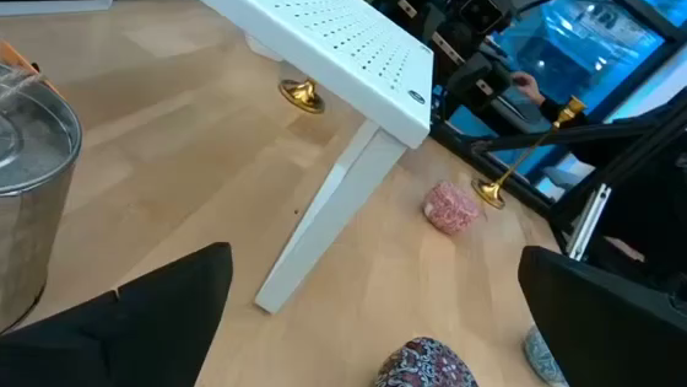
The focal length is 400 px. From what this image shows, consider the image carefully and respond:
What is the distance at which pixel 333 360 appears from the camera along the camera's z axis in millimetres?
255

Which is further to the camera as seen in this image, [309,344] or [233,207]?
[233,207]

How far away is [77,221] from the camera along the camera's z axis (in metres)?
0.223

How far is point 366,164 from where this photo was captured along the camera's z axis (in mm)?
189

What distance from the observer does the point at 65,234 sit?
0.214m

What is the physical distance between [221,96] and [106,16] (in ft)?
0.469

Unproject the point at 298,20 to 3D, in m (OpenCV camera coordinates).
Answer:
(-0.021, -0.079, 0.181)

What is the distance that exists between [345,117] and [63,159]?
45.7cm

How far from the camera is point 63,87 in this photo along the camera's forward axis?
0.963 ft

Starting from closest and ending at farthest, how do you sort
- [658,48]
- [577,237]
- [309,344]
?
[309,344], [577,237], [658,48]

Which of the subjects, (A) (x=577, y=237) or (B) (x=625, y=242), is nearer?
(A) (x=577, y=237)

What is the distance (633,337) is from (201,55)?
0.483 metres

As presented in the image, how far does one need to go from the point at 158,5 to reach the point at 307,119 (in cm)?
23.7

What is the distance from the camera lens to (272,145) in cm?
40.6

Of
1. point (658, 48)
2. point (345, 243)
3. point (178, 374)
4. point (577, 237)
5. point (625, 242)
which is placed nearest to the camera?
point (178, 374)

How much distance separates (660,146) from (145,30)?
2.628 feet

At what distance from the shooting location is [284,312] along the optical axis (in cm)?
26.1

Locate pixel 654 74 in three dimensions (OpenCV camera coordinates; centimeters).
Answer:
(263.4, -100.8, 336.8)

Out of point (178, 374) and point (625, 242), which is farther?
point (625, 242)

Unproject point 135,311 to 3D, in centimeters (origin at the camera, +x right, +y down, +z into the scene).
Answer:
(-3.5, 2.0, 6.6)

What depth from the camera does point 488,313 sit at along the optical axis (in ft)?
1.325

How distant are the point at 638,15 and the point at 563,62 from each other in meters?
0.616

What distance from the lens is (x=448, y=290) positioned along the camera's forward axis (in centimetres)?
39.3
